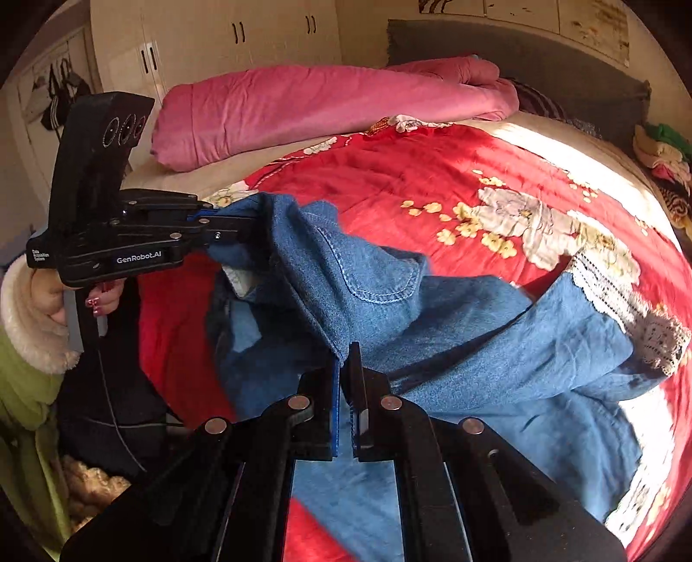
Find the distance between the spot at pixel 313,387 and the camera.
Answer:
The spot at pixel 313,387 sits about 8.9 cm away.
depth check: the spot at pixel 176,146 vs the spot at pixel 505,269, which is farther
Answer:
The more distant is the spot at pixel 176,146.
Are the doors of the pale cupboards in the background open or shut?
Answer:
The cupboard doors are shut.
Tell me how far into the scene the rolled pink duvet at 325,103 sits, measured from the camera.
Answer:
Roughly 53.2 cm from the viewpoint.
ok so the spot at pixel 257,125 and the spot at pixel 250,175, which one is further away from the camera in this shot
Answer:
The spot at pixel 257,125 is the more distant one.
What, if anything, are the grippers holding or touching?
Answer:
They are holding a blue denim garment.
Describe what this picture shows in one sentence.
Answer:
Two black hand-held grippers are handling a blue denim garment with lace trim on a bed with a red floral cover, with a rolled pink quilt and pale cupboards behind.
